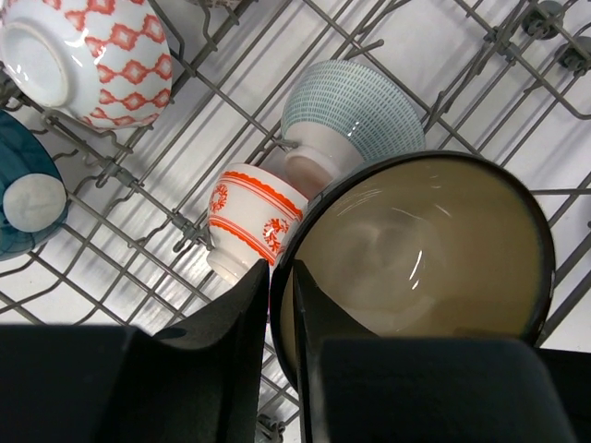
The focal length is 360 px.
[request] What distance is the rack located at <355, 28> from the robot's fingertips? [cm] No need to be exact.
[reply] 25 cm
[request] Is the tool tip left of the orange-patterned bowl located at <255, 207>? Yes or no?
[reply] no
[request] How far in front of the end effector tip, along its axis, is the orange-patterned bowl located at <255, 207>? [cm] No need to be exact.
[reply] 7 cm
